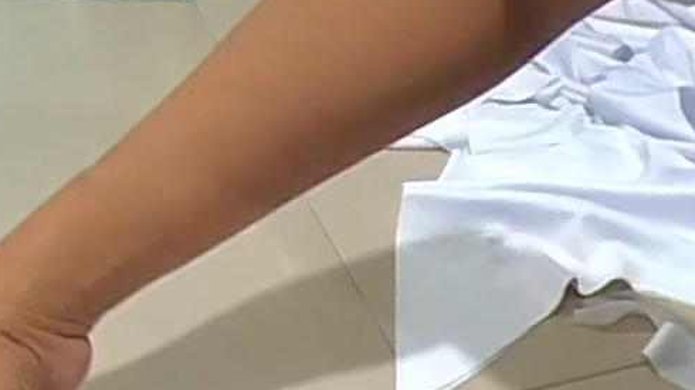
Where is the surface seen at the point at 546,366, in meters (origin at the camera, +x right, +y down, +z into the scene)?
(0.112, 0.097, 0.533)

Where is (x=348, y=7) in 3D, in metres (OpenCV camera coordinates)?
(0.000, -0.073, 0.363)

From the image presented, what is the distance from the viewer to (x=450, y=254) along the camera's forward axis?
0.60 metres

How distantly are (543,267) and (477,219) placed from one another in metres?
0.05

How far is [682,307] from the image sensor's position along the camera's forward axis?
587 mm

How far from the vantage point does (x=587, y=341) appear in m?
0.55

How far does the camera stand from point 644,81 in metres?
0.74

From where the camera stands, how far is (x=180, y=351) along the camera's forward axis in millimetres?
511

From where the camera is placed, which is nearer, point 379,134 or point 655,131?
point 379,134

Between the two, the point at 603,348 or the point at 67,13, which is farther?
the point at 67,13

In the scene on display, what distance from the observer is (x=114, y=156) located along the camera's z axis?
36.2 cm

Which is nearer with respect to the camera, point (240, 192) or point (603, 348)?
point (240, 192)

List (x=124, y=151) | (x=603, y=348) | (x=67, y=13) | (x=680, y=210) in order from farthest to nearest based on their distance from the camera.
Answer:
1. (x=67, y=13)
2. (x=680, y=210)
3. (x=603, y=348)
4. (x=124, y=151)

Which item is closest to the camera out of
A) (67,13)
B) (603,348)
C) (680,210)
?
(603,348)

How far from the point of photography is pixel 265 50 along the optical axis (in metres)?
0.36

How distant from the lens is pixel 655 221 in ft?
2.08

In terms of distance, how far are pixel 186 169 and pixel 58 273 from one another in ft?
0.21

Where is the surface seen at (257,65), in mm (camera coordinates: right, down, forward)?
(-36, -51, 363)

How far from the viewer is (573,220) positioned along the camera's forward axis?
0.62 meters

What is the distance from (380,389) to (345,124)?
0.18 m

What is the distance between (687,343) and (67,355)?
0.36 meters

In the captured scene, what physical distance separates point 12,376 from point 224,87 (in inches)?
5.39

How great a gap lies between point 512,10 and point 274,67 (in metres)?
0.10
